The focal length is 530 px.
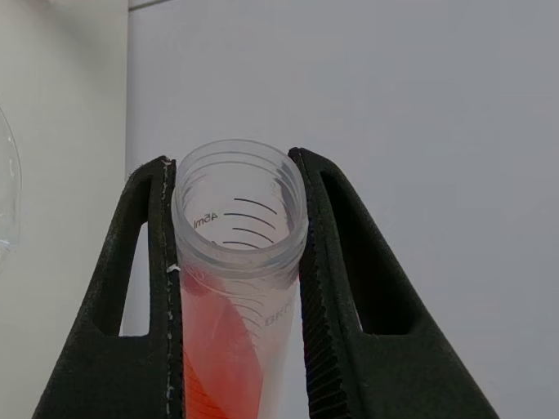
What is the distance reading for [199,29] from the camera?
421 mm

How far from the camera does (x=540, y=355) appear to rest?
1.081 feet

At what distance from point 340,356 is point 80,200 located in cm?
30.8

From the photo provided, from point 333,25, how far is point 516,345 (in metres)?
0.238

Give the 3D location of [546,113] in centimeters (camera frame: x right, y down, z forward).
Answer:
(15.6, -5.7, 34.5)

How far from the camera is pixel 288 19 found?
0.399 meters

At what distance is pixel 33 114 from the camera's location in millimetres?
311

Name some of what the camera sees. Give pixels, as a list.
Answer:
- test tube (239,255)

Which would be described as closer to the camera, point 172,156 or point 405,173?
point 405,173

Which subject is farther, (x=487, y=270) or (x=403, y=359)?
(x=487, y=270)

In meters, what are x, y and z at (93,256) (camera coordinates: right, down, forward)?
(-0.131, 0.034, 0.361)

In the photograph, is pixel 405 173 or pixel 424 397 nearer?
pixel 424 397

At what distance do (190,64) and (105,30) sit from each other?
72 millimetres

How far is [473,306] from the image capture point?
1.122 ft

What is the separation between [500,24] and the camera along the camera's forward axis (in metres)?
0.358

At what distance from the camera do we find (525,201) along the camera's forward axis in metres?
0.342

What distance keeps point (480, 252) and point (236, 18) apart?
0.242m

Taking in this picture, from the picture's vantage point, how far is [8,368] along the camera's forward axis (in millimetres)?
277
